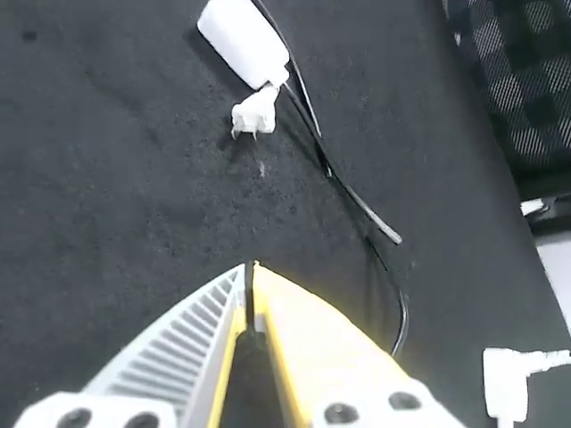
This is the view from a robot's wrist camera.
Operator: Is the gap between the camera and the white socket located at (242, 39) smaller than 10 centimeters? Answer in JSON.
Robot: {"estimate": false}
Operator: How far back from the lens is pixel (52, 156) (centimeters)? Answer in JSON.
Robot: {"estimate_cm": 17.4}
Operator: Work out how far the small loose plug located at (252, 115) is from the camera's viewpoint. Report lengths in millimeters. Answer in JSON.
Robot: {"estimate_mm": 223}
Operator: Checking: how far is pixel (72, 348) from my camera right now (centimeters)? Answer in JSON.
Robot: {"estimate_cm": 16.3}
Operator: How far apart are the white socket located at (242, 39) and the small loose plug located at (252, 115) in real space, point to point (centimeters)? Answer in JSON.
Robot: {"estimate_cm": 4.3}
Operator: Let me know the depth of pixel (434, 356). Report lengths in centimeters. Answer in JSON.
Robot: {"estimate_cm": 28.9}
